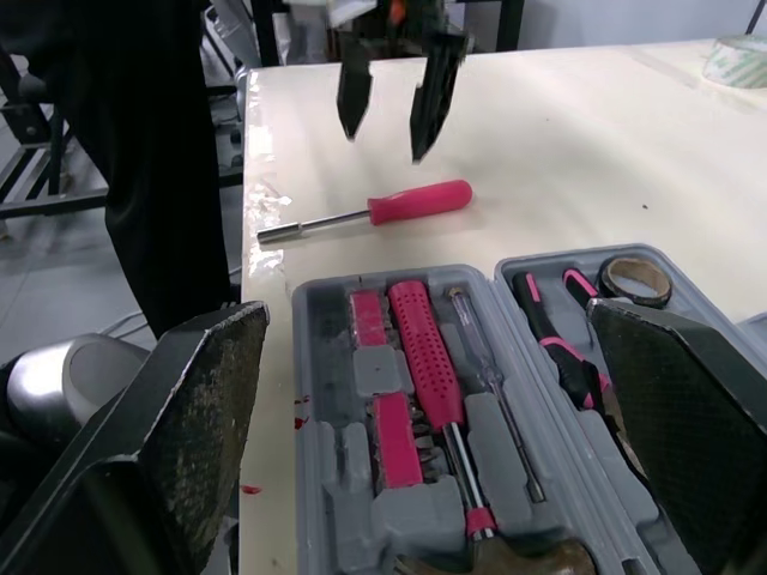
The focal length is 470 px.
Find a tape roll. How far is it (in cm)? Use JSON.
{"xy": [736, 65], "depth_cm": 57.4}
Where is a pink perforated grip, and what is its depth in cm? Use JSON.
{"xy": [438, 389], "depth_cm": 23.2}
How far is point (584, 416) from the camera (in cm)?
22.3
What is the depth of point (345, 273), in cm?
33.0
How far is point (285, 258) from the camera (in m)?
0.34
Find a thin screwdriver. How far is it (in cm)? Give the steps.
Location: (446, 197)
Edge pixels: (256, 235), (471, 192)
Apparent size = sqrt((471 - 256)**2 + (235 - 192)**2) = 219 px
True size ~ 17.2 cm
Depth = focal length * true size / apparent size = 470 * 17.2 / 219 = 36.9 cm
